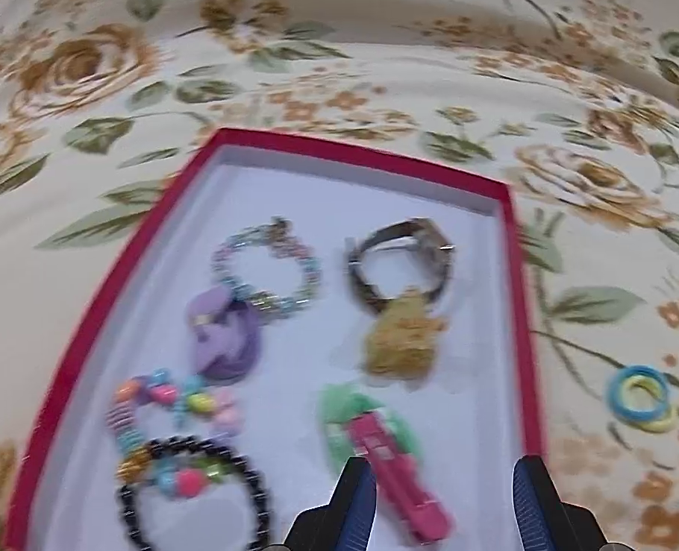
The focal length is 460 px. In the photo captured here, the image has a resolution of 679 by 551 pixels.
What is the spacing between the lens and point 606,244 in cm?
30.3

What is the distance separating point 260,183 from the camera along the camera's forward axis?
12.36 inches

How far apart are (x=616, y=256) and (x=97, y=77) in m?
0.539

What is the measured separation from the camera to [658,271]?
0.947ft

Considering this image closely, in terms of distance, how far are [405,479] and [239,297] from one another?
12.1cm

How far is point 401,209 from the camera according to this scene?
0.308m

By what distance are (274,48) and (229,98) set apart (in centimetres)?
10.1

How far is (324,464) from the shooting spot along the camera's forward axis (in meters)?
0.184

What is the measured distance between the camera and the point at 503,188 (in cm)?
30.5

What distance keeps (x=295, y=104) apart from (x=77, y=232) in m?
0.226

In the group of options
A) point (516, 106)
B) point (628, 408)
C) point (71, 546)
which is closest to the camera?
point (71, 546)

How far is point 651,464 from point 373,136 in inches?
12.45

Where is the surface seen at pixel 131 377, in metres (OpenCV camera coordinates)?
(-0.103, 0.044, 0.204)

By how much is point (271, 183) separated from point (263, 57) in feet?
0.755

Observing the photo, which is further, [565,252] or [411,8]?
[411,8]

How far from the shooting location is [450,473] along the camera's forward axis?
0.605ft

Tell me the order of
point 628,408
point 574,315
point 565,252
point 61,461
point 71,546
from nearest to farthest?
point 71,546, point 61,461, point 628,408, point 574,315, point 565,252

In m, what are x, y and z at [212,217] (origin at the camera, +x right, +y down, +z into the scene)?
(-0.082, -0.039, 0.287)

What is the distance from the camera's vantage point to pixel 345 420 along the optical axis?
0.189m

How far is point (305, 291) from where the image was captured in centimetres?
25.0

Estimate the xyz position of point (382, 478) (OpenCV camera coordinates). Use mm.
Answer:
(15, 78, 165)

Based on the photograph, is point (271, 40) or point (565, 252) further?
point (271, 40)

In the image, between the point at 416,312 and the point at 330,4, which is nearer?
the point at 416,312
